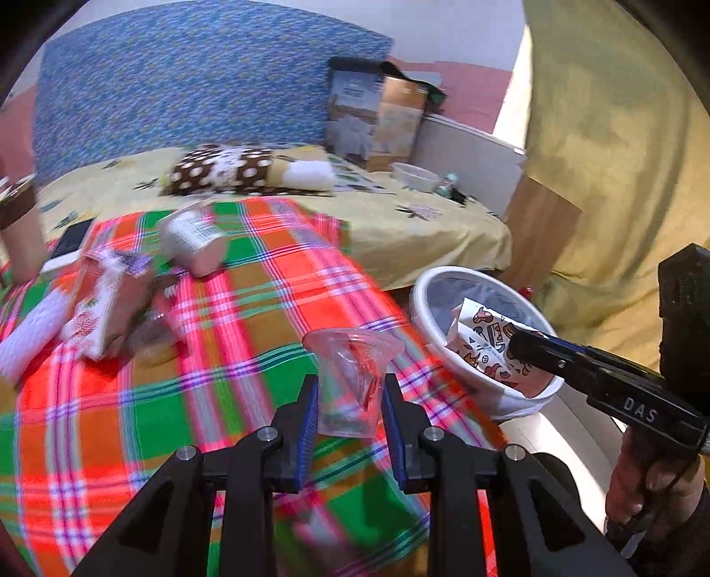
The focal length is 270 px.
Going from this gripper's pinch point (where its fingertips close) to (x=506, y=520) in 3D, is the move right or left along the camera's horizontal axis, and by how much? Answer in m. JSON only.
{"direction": "right", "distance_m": 0.040}

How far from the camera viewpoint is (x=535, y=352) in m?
0.137

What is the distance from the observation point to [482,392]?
0.794 ft

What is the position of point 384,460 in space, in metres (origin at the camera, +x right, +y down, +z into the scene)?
(0.022, 0.100, 0.163)

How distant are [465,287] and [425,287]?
0.119 m

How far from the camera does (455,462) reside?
64 mm

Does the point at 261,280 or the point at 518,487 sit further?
the point at 261,280

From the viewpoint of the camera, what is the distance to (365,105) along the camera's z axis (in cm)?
98.7

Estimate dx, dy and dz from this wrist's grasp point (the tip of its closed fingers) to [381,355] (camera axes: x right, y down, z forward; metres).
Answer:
(0.013, -0.015, -0.007)

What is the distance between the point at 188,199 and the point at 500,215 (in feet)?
3.865

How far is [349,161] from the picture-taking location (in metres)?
1.236

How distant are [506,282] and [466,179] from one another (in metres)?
0.521

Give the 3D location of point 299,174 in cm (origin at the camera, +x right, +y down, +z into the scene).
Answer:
(-14.6, -38.1, 68.3)

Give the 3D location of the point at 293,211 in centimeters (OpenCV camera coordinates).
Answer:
(-9.4, -16.1, 41.5)

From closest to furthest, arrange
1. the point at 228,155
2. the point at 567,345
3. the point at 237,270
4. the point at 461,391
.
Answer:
1. the point at 567,345
2. the point at 461,391
3. the point at 237,270
4. the point at 228,155

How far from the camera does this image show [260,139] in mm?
1160

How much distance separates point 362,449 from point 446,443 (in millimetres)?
109

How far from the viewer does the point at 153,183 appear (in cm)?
64.3

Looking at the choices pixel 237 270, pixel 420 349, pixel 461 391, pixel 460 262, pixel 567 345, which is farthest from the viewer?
pixel 460 262

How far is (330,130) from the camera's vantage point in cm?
125.0

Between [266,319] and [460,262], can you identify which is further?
[460,262]

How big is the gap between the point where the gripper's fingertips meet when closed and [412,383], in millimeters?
106

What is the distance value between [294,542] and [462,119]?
5.110 ft

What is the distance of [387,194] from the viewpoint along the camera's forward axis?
0.918m

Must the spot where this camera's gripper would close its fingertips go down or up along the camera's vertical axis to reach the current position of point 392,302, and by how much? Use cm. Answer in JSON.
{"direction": "up", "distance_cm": 4.5}

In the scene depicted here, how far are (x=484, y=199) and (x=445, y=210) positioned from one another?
1.043 ft
